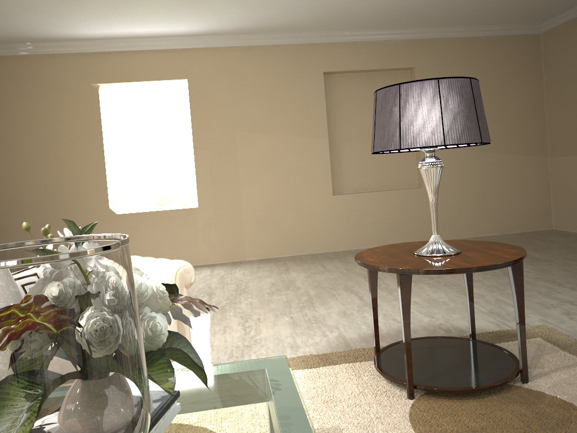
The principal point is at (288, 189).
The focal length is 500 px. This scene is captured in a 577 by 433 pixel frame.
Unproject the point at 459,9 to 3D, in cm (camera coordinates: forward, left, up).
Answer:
(495, -169, 178)

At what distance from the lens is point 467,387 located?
1.80 m

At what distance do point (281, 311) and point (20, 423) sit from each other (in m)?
2.78

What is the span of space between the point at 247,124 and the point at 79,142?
171 cm

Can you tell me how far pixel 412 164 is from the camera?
18.6 feet

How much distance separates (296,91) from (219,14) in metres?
1.20

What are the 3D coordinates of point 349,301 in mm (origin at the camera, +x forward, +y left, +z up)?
(3319, -407, -746)

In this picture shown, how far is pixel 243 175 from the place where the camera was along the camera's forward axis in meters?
5.28

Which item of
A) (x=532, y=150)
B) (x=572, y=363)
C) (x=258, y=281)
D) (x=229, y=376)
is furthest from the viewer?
(x=229, y=376)

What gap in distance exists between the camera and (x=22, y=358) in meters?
0.50

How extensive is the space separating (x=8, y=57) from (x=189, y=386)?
14.6 feet

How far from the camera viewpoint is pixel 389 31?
5.43 meters

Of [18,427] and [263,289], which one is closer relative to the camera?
[18,427]

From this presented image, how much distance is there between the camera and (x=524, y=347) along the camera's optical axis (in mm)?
1896

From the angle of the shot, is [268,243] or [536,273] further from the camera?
[268,243]

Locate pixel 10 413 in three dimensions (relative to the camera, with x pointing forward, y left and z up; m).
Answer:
(0.50, 0.28, -0.22)

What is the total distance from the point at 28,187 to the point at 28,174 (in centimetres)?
13

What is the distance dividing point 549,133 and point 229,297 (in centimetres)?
423

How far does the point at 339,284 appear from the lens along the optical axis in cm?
385

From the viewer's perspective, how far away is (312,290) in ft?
12.3

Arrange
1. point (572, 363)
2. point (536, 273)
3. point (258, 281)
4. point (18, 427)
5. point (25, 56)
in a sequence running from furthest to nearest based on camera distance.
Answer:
point (25, 56) → point (258, 281) → point (536, 273) → point (572, 363) → point (18, 427)

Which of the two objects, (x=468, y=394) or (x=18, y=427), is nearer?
(x=18, y=427)

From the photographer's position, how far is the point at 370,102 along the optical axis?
5.60 metres
